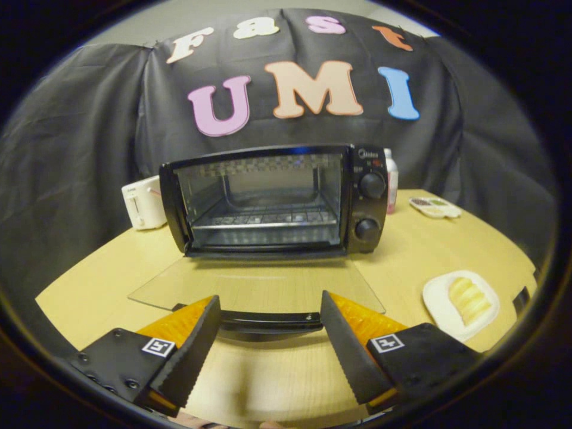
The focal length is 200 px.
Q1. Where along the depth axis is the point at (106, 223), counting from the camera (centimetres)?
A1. 63.4 centimetres

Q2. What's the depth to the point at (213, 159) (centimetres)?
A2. 25.2 centimetres

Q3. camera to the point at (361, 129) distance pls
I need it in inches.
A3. 25.8 inches

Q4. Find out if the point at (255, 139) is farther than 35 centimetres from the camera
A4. yes

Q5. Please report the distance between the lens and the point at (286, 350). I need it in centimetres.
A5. 16.6 centimetres

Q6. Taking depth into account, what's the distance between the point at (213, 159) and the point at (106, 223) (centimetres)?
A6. 84.9 centimetres

